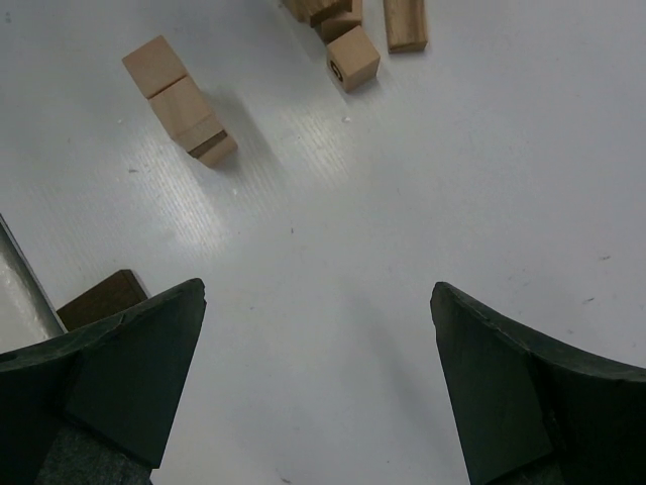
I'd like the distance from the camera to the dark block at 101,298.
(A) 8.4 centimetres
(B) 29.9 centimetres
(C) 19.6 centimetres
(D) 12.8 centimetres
B

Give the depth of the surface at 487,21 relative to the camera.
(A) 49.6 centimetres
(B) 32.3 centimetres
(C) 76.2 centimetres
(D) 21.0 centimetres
B

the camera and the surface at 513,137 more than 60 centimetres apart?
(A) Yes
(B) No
B

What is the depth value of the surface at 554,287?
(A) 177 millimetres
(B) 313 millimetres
B

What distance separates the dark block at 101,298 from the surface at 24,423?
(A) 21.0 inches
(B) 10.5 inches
B

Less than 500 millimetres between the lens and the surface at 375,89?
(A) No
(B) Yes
B

